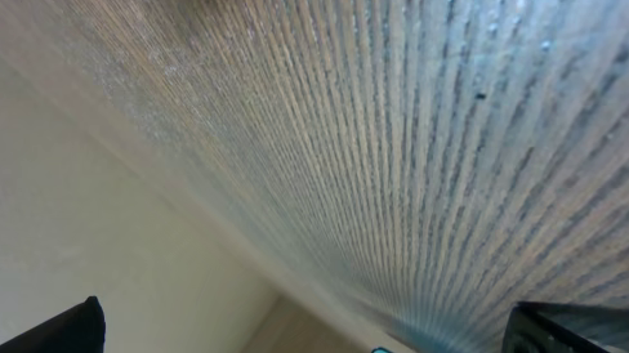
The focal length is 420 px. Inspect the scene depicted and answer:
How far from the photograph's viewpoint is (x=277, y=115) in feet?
0.285

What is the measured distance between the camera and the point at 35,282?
40.4 cm

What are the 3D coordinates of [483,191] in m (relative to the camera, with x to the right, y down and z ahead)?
(0.026, 0.002, 0.064)

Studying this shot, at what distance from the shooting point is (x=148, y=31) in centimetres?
9.0

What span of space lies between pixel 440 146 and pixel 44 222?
426 mm

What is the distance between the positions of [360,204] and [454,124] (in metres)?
0.050

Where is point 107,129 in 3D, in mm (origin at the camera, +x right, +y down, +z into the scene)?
(-139, -32, 277)

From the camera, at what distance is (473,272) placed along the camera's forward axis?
96mm

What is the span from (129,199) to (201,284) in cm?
25.4

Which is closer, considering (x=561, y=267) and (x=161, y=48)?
(x=561, y=267)

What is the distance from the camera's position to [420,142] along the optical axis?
0.063 metres

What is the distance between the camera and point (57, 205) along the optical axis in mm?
388

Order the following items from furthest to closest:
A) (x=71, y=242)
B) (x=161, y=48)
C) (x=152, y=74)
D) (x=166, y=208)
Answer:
(x=166, y=208), (x=71, y=242), (x=152, y=74), (x=161, y=48)

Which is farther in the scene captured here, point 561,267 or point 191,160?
point 191,160

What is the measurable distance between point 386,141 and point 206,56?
1.60 inches

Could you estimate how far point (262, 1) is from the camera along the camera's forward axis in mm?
57

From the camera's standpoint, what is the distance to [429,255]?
0.342ft

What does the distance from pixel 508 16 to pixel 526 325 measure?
0.072 metres

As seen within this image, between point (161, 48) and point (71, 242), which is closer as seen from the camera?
point (161, 48)

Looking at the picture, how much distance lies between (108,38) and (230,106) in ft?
0.141

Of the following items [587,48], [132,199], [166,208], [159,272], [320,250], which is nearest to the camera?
[587,48]

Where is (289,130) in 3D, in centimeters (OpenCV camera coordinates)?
(-0.5, -1.0, 9.0)

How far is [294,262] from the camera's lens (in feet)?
0.929
